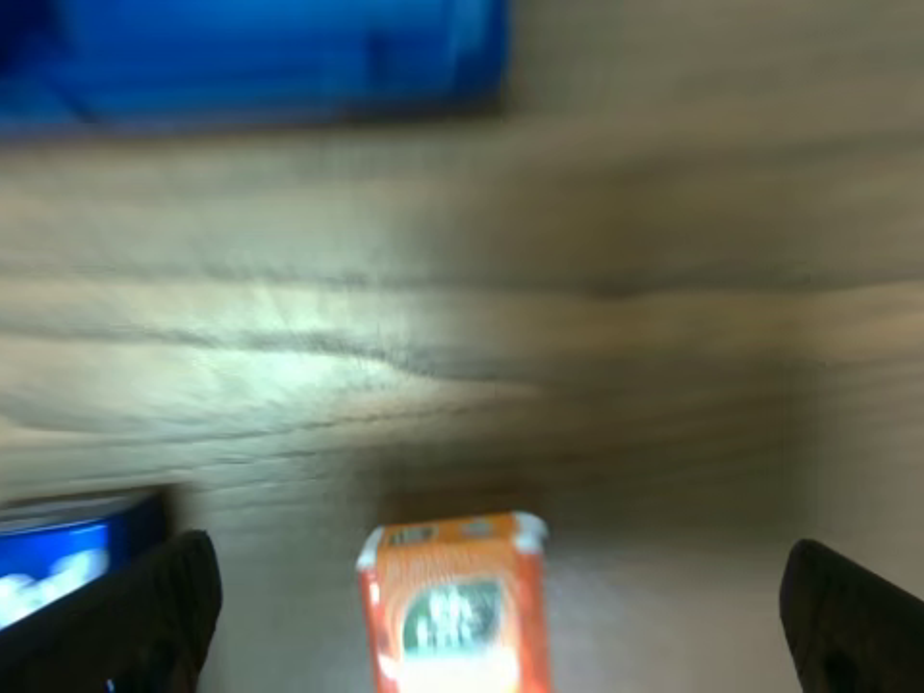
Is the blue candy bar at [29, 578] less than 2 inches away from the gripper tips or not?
No.
